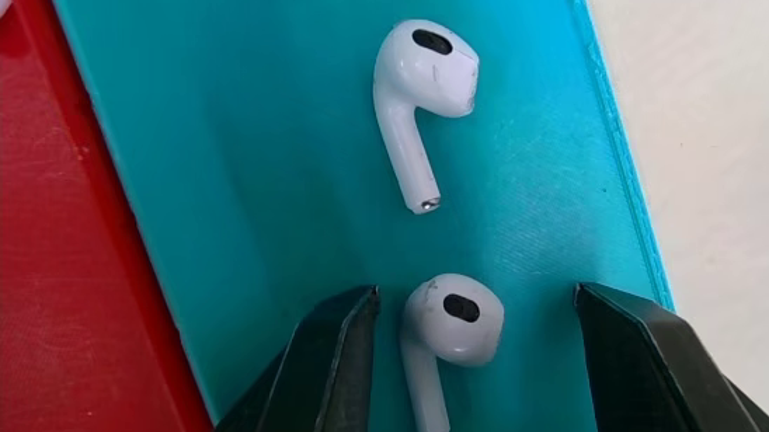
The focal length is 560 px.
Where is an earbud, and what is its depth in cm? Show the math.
Pixel: (425, 68)
Edges: (405, 201), (434, 23)
Size in the image = √((434 - 405)² + (201 - 23)²) = 180 px
Physical size ≈ 3.0 cm
Depth = focal length × physical size / size in the image = 560 × 3.0 / 180 = 9.3 cm
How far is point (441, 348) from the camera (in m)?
0.10
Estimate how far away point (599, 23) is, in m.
0.10
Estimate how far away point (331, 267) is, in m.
0.10
